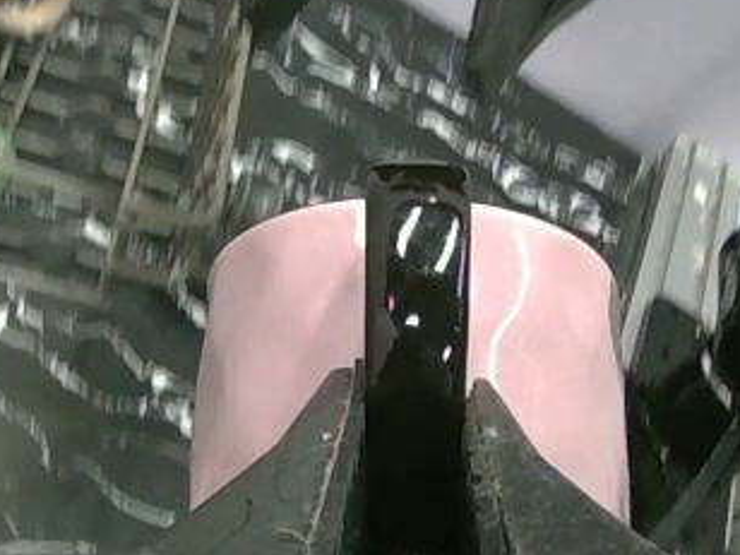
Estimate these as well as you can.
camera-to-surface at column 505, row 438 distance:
113 millimetres.
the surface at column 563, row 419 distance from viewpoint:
159 millimetres.
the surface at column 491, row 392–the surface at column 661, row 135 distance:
619 millimetres.
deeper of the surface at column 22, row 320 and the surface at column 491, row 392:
The surface at column 22, row 320.
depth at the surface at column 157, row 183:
464 millimetres.
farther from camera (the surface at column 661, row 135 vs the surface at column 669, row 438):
The surface at column 661, row 135.
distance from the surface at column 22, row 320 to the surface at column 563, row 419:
288 millimetres.
